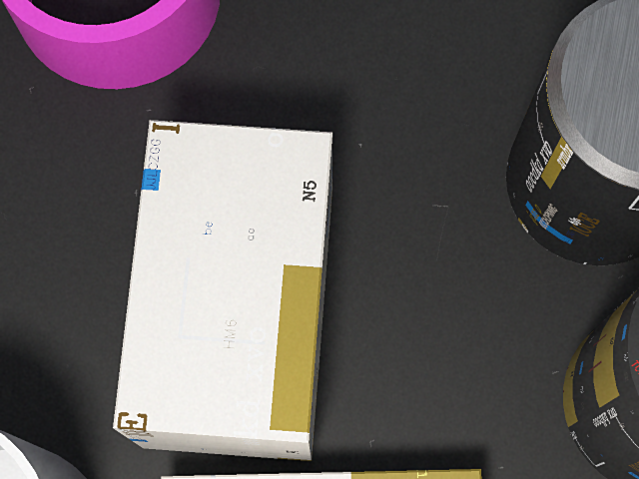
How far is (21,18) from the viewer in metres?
0.49

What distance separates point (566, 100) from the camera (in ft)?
1.35

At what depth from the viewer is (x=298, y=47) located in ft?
1.76

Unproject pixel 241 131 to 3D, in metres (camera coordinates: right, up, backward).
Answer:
(-0.029, 0.040, -0.451)

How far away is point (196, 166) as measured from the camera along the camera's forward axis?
1.469ft

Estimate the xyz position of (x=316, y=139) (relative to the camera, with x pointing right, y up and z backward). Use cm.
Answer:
(-0.1, 3.7, -45.0)

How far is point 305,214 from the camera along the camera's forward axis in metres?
0.44

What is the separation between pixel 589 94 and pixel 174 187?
0.15 m

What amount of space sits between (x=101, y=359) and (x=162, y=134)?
10.6 centimetres

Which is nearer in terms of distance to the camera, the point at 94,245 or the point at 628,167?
the point at 628,167

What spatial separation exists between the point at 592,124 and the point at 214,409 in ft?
0.53

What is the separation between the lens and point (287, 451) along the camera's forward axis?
0.46m

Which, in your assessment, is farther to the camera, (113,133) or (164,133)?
(113,133)

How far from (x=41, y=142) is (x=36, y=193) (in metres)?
0.02

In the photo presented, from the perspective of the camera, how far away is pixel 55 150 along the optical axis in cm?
52.6

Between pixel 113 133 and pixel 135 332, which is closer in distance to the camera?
pixel 135 332

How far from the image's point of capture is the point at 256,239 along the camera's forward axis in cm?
44.0
